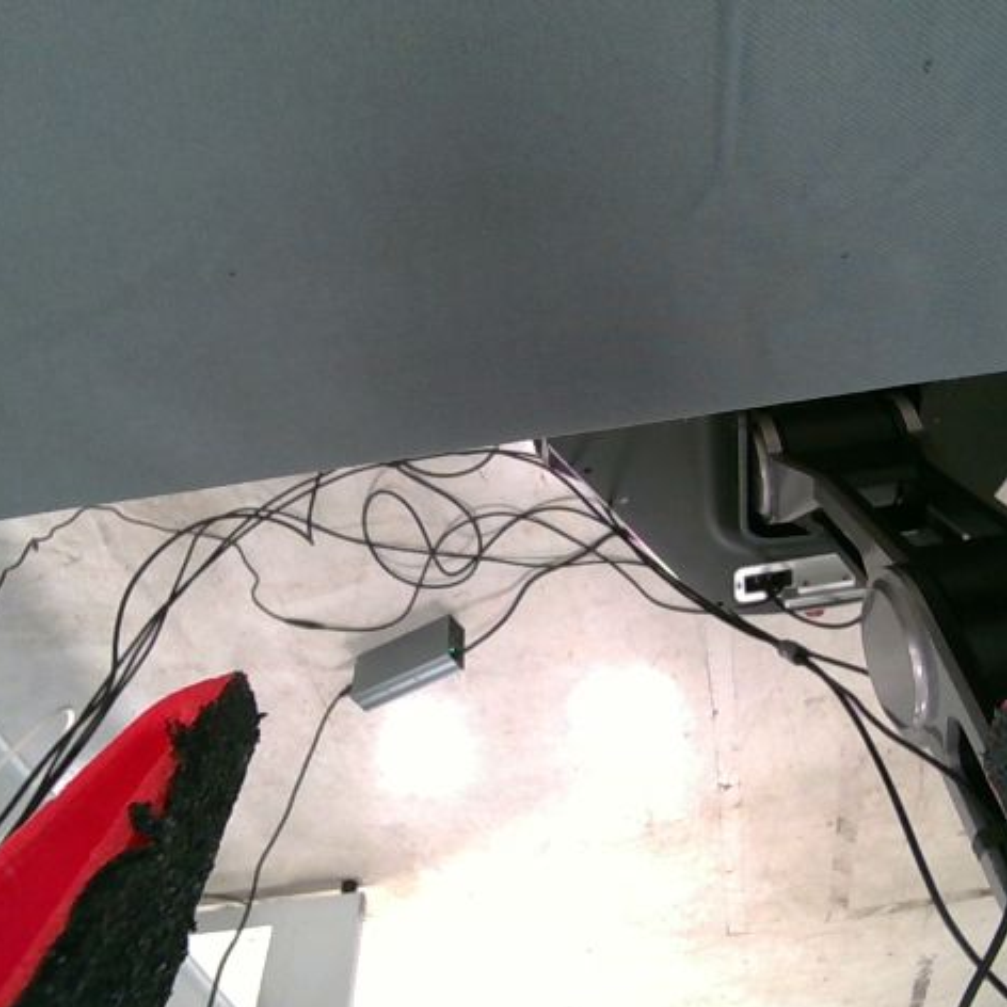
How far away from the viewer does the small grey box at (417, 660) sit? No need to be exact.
1.4 m
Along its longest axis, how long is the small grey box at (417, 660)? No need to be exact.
0.2 m
